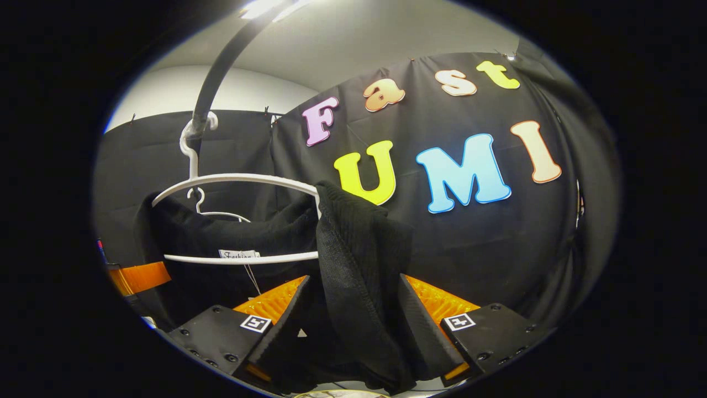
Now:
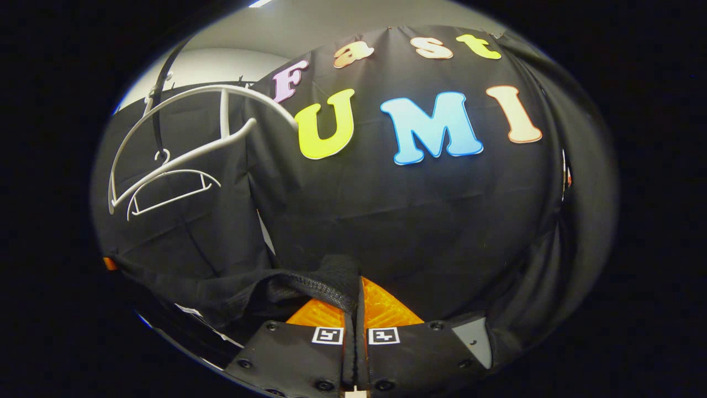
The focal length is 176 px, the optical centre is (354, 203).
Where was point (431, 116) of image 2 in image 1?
[460, 164]
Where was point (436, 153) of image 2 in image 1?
[465, 202]
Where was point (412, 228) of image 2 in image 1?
[444, 270]
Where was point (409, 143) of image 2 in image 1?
[441, 193]
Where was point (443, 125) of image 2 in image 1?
[472, 172]
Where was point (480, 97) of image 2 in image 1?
[506, 137]
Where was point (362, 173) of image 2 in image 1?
[399, 221]
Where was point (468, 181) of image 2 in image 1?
[495, 225]
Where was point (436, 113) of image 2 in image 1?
[465, 161]
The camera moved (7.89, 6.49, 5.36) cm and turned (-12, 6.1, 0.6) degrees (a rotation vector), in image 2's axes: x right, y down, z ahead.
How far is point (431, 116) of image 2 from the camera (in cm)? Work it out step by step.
In image 1: (460, 164)
Lens distortion: too large to triangulate
Estimated depth: about 55.0 cm
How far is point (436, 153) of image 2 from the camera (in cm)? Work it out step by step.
In image 1: (465, 202)
Lens distortion: too large to triangulate
Estimated depth: about 57.0 cm
